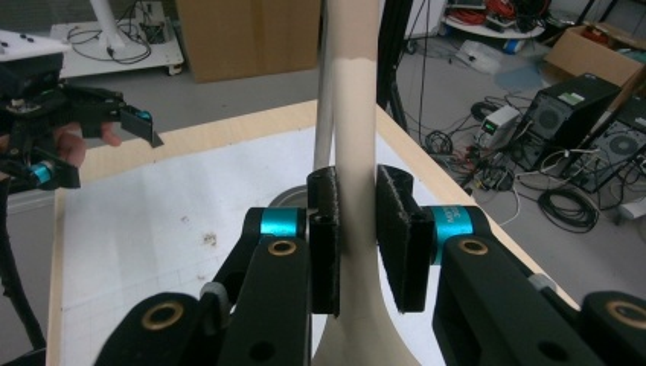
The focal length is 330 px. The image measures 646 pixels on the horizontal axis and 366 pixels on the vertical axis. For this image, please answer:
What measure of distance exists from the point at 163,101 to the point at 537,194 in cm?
185.1

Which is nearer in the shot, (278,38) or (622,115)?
(622,115)

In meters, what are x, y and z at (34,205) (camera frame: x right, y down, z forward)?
(-1.056, 0.083, 1.203)

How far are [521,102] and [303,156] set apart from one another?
1.963 meters

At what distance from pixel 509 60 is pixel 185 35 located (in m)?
2.203

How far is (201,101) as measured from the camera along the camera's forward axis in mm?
1718

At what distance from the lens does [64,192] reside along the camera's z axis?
1.570 feet

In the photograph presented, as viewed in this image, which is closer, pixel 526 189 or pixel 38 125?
pixel 38 125

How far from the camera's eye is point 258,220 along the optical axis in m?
0.082

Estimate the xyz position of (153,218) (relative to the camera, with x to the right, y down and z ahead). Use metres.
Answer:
(-0.232, 0.050, 0.451)

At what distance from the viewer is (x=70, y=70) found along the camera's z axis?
1654mm

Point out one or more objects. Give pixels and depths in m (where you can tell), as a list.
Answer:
- utensil (358, 99): 0.092 m
- pole (325, 115)

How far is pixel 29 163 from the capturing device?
0.269 m

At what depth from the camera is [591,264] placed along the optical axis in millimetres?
1251

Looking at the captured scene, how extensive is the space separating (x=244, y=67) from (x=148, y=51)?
53.7cm

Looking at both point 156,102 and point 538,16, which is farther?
point 538,16

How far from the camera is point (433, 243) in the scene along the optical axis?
0.076 meters

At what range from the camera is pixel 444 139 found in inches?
65.87
